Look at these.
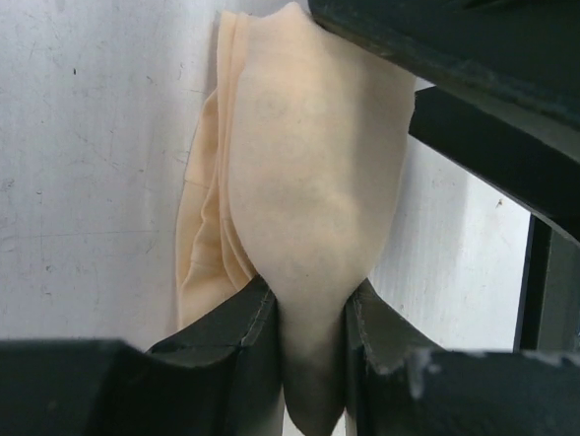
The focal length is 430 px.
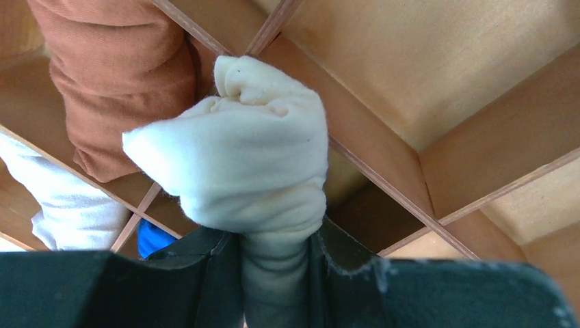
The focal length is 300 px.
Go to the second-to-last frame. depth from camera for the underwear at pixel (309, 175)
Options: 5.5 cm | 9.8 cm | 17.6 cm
9.8 cm
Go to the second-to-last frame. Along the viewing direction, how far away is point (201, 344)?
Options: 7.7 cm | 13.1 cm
7.7 cm
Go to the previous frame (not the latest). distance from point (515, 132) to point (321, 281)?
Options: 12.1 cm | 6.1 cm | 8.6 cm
8.6 cm
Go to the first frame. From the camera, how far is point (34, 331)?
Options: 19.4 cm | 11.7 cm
11.7 cm
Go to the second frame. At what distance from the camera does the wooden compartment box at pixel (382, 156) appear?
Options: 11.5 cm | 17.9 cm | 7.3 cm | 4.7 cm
11.5 cm
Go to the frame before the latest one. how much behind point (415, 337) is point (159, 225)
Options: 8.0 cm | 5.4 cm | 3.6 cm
5.4 cm
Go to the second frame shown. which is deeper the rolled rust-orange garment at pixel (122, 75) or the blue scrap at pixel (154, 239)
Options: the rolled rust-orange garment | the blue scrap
the blue scrap
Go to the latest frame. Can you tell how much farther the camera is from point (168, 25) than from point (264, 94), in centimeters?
2.4 cm
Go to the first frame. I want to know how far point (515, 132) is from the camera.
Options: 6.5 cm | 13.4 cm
13.4 cm
